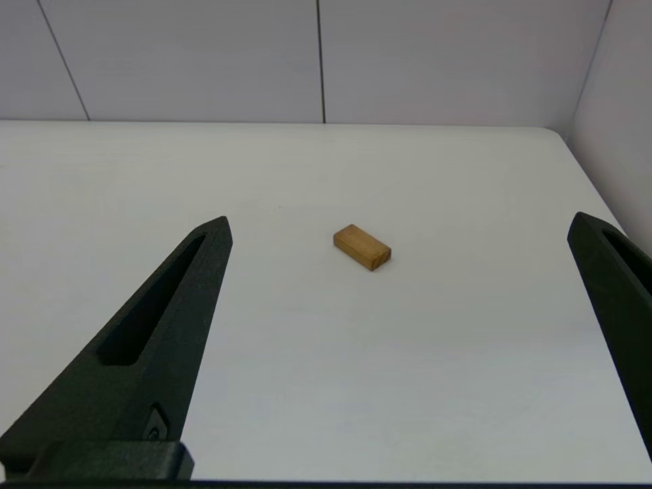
(1) Could you estimate how far the rectangular block at (363,247) is from the camera? No need to be exact.
Solution: 44 cm
(2) Distance of the point at (369,261) from the lens? No need to be exact.
Solution: 43 cm
(3) What is the distance between the camera and the point at (479,426)? No need to be exact.
Solution: 30 cm
(4) Quick sanity check: the point at (587,183) more than 100 cm out from the camera?
Solution: nope
(5) Report the depth value at the point at (308,233). No need to be exact.
Solution: 49 cm
(6) Which is nearest the camera out of the point at (350,377) and the point at (497,94)?
Solution: the point at (350,377)
(7) Give the depth of the point at (281,469) relative to the camera. No need to be exact.
Solution: 29 cm
